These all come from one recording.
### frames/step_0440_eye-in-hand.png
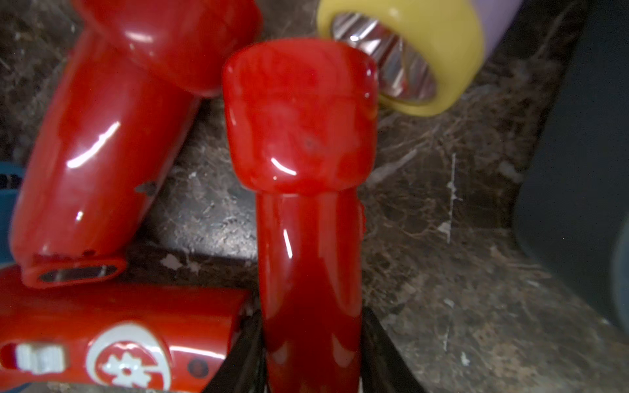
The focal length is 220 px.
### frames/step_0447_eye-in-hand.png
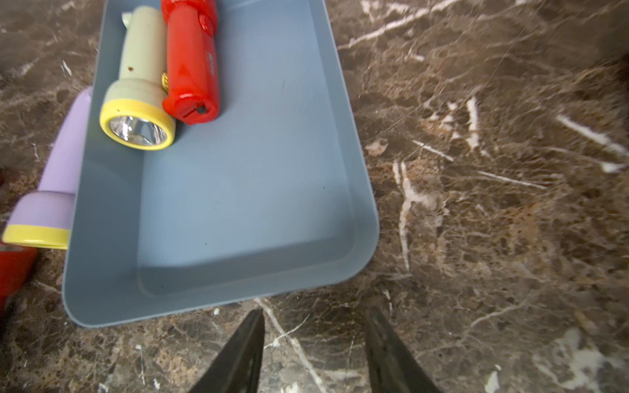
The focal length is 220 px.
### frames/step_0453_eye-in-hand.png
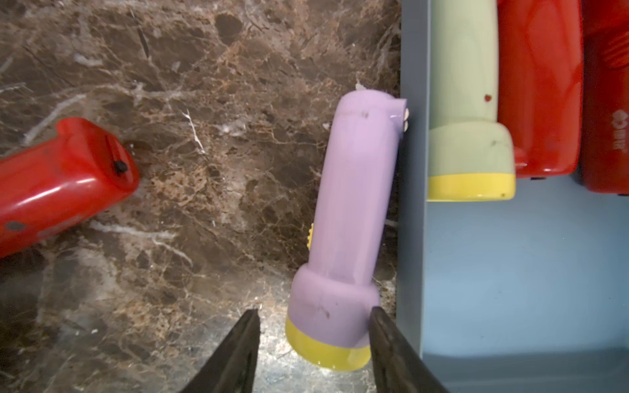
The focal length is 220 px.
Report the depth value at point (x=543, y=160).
Roughly 110 mm.
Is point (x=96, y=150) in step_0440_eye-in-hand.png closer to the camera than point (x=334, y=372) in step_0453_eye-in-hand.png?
Yes.
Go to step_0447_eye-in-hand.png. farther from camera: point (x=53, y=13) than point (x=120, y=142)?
Yes.
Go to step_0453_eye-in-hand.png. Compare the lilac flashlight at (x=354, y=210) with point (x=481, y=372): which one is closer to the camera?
The lilac flashlight at (x=354, y=210).
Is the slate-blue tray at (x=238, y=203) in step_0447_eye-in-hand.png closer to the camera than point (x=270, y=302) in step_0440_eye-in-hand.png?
No.
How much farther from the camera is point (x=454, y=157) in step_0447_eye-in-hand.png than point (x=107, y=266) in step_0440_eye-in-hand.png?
57 mm.
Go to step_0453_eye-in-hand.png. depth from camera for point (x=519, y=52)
Roughly 111 mm.
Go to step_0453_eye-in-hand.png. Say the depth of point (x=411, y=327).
Roughly 109 mm.
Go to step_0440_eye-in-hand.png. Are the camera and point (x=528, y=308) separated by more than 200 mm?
No.
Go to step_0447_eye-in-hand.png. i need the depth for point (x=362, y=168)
Roughly 122 mm.
